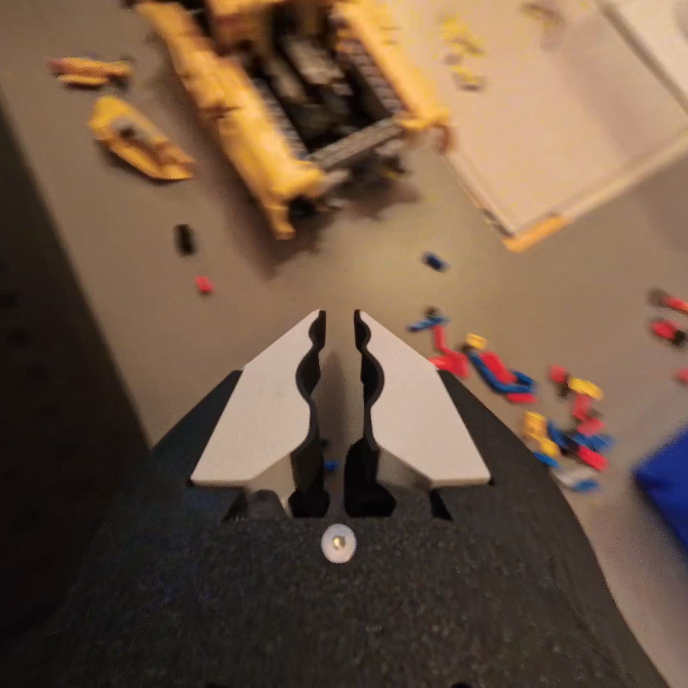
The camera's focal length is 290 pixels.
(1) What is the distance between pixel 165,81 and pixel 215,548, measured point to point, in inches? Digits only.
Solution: 11.2
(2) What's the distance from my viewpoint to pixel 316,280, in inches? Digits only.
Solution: 7.3
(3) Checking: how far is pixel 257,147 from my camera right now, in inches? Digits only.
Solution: 5.7
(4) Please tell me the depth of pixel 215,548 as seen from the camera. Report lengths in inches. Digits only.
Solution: 1.9
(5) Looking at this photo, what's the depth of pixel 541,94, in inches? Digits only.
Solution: 8.7
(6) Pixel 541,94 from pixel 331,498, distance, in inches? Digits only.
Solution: 12.8
